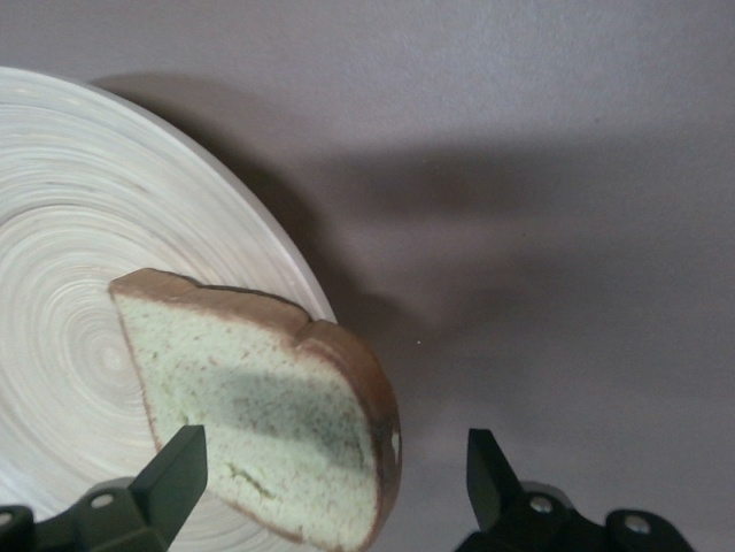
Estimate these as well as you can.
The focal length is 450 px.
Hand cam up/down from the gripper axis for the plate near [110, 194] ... up
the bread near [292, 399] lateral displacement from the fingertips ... left by 0.019 m
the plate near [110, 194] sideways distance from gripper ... left by 0.108 m
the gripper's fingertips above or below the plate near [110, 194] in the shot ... below
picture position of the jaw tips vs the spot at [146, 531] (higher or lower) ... higher
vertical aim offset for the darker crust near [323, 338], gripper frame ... up by 0.038 m
